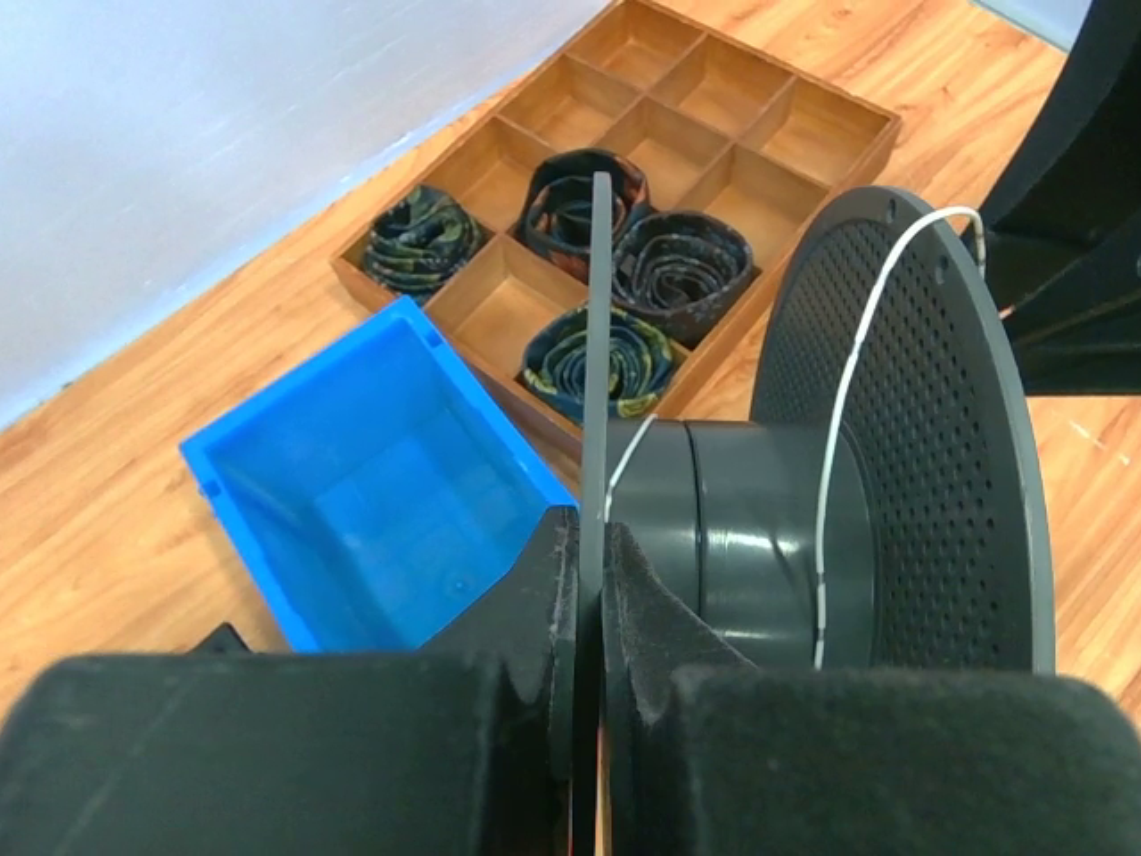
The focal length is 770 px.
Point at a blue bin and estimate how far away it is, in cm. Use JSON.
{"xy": [378, 485], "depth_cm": 51.8}
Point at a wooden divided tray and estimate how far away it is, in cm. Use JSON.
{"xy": [746, 138], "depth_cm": 58.0}
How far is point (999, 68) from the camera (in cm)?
64.2
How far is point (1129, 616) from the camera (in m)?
0.450
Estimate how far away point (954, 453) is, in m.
0.133
